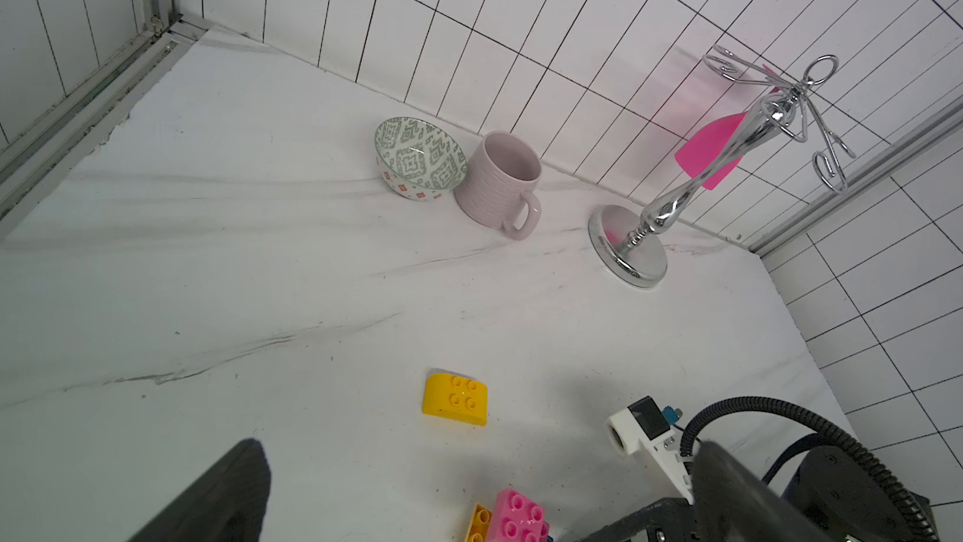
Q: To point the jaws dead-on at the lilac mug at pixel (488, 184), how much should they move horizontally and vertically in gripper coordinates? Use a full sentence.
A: To center the lilac mug at pixel (488, 184) on the tool axis, the gripper moves 8 mm right and 84 mm down.
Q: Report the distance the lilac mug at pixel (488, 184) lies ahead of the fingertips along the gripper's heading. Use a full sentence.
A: The forward distance from the fingertips along the approach axis to the lilac mug at pixel (488, 184) is 406 mm.
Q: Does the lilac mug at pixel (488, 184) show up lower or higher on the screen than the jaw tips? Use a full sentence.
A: The lilac mug at pixel (488, 184) is higher in the shot.
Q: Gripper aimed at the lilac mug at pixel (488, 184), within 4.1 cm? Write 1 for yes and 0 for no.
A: 0
